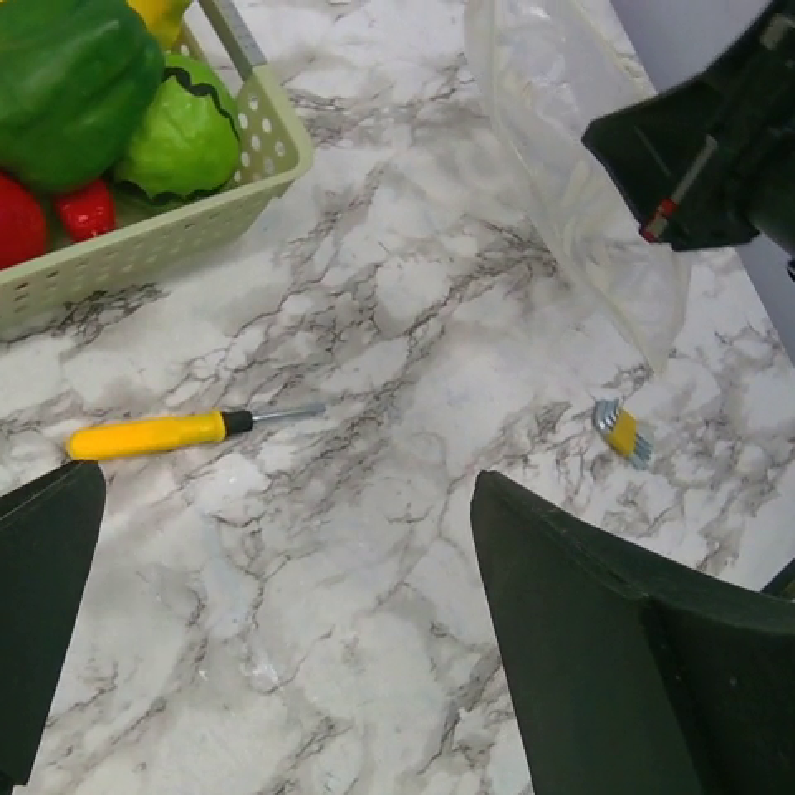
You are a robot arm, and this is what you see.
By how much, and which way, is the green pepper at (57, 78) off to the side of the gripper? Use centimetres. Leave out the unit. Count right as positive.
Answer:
-10
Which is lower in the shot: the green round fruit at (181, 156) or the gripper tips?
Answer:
The gripper tips.
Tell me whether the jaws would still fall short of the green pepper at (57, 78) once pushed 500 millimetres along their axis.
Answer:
No.
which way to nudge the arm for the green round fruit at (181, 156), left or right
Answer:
left
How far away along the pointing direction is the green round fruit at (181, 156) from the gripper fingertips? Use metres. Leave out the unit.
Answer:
0.22
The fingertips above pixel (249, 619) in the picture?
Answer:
Yes.
